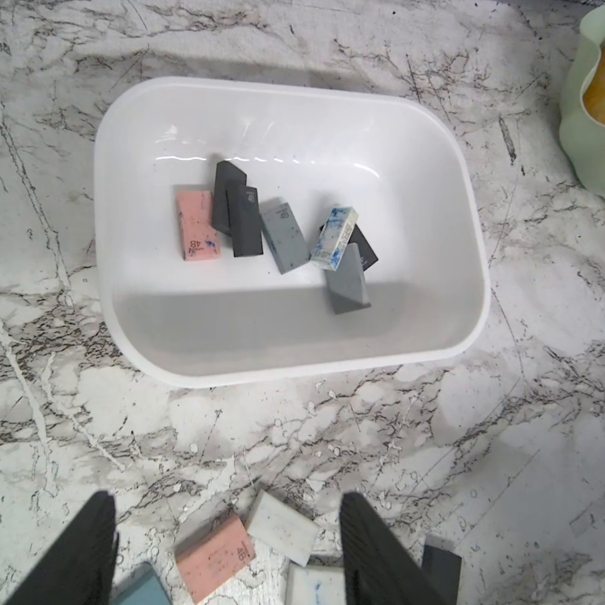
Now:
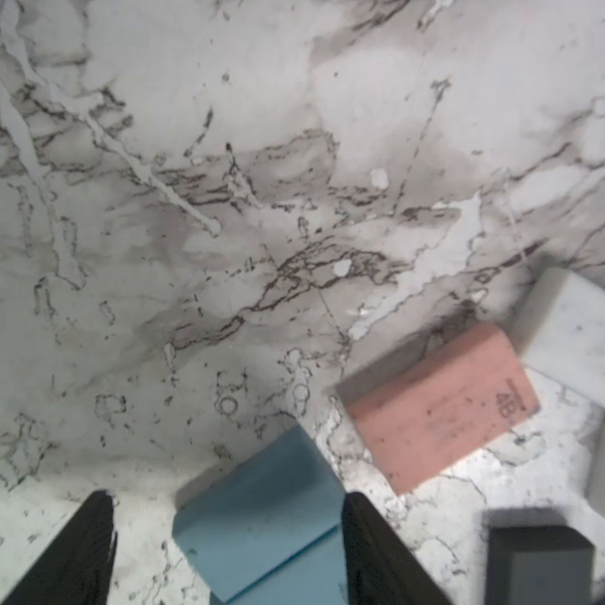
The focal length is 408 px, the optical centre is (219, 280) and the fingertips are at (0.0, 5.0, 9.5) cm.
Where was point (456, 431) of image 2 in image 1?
[221, 568]
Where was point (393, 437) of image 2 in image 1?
[193, 572]
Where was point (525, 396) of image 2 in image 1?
[249, 549]
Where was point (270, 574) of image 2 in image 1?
out of view
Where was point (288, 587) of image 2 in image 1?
out of view
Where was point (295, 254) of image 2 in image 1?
[156, 481]
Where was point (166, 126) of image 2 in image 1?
[106, 422]
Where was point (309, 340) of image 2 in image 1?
[160, 523]
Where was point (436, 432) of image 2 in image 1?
[212, 568]
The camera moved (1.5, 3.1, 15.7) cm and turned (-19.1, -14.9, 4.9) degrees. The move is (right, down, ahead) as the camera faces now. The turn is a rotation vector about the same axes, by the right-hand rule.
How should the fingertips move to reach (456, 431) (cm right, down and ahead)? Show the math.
In image 1: (221, 568)
Lens distortion: small
Without the rotation = (221, 568) rotated by (19.1, 14.9, -4.9) degrees = (339, 399)
Parallax in x = 339 - 456 = -117 px
Pixels from centre = 339 - 219 = 120 px
Depth = (focal length × move right - pixels from centre × move ahead) / parallax = (408 × 1.5 - 120 × 15.7) / (-117) = (612 - 1884) / (-117) = -1272 / (-117) = 10.9 cm
Right of the camera ≈ 6.3 cm
Down from the camera ≈ 3.8 cm
Offset = (right, down, depth) - fingertips = (6.3, 3.8, 10.9) - (0.0, 5.0, 9.5) = (6.3, -1.2, 1.4) cm
Between the fingers? no
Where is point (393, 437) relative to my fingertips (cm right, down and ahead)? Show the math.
In image 1: (193, 572)
Lens distortion: small
Without the rotation = (193, 572) rotated by (19.1, 14.9, -4.9) degrees = (313, 401)
Parallax in x = 313 - 393 = -80 px
Pixels from centre = 313 - 219 = 94 px
Depth = (focal length × move right - pixels from centre × move ahead) / parallax = (408 × 1.5 - 94 × 15.7) / (-80) = (612 - 1475.8) / (-80) = -863.8 / (-80) = 10.8 cm
Right of the camera ≈ 4.6 cm
Down from the camera ≈ 3.9 cm
Offset = (right, down, depth) - fingertips = (4.6, 3.9, 10.8) - (0.0, 5.0, 9.5) = (4.6, -1.1, 1.3) cm
Between the fingers? no
